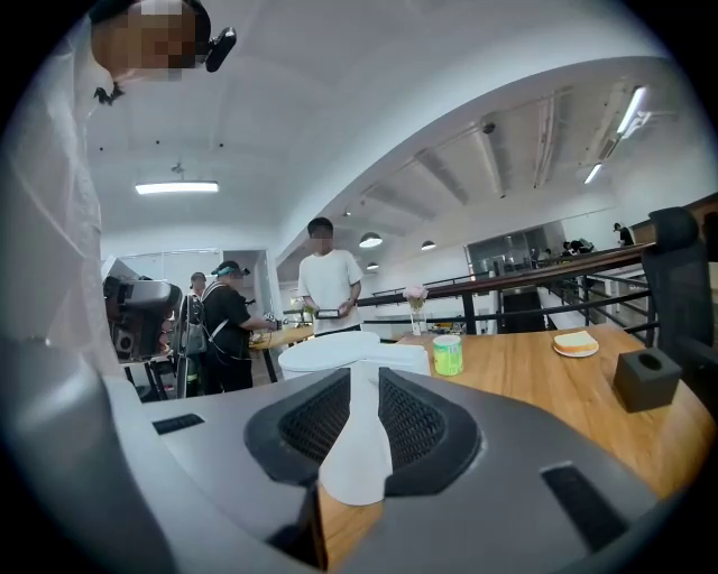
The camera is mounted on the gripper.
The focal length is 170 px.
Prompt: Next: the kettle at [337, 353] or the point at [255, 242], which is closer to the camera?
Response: That's the kettle at [337, 353].

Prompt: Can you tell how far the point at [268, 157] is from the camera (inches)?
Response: The camera is 93.1 in from the point at [268, 157].

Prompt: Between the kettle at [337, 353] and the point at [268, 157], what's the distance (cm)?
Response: Somewhere around 359.1 cm.

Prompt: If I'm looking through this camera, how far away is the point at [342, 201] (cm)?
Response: It's roughly 185.9 cm from the lens.

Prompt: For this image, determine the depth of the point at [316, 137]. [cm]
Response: 201.6 cm, roughly.

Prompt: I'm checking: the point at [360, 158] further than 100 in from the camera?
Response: No

